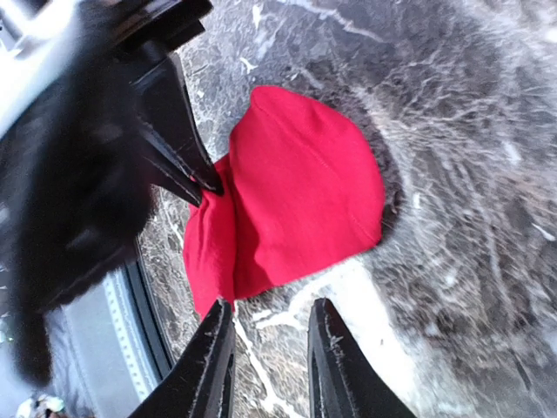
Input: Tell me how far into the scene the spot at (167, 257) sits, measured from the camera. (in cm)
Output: 21.8
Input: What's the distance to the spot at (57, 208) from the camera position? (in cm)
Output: 3.2
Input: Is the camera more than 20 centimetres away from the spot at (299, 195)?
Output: No.
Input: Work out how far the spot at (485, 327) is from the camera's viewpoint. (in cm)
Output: 8.3
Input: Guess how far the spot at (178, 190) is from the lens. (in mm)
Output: 138
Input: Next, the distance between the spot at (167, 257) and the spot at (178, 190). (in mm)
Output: 99
